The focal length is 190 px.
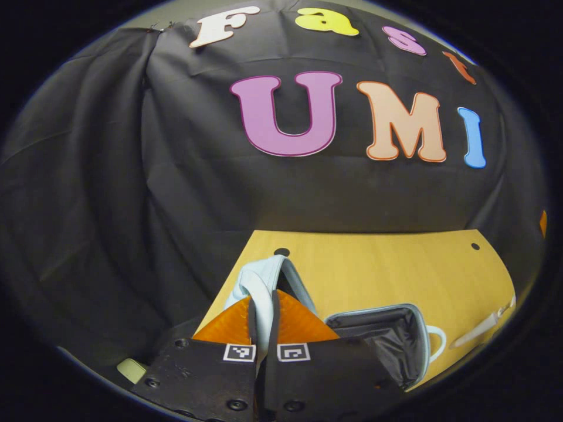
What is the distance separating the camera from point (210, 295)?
2.847ft

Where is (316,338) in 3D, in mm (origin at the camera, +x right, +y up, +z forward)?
(20, -74, 74)

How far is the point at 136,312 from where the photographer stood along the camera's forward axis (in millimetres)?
466

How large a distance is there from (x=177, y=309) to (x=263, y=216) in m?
0.68

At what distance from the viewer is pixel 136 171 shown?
1.568 feet

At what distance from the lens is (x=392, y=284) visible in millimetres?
426

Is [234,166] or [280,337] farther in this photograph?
[234,166]

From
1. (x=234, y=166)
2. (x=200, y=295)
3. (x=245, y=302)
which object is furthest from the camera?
(x=200, y=295)

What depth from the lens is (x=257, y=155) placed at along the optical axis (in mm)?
548

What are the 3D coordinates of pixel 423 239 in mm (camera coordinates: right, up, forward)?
(563, -121, 578)

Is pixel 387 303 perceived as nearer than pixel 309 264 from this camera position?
Yes

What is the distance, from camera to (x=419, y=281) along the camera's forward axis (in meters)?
0.41

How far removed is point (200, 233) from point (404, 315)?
77.2cm

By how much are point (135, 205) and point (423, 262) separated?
994mm

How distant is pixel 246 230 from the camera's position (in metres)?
0.73

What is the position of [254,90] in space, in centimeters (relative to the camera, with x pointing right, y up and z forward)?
(-6.7, 39.0, 42.7)

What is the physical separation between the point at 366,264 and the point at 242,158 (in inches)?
21.12

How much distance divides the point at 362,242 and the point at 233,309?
604mm

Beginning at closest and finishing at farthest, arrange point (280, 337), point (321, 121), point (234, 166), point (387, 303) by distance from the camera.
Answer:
1. point (280, 337)
2. point (387, 303)
3. point (321, 121)
4. point (234, 166)

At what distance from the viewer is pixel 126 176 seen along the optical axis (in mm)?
442

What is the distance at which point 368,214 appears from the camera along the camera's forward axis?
618 millimetres

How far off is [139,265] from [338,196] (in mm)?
764
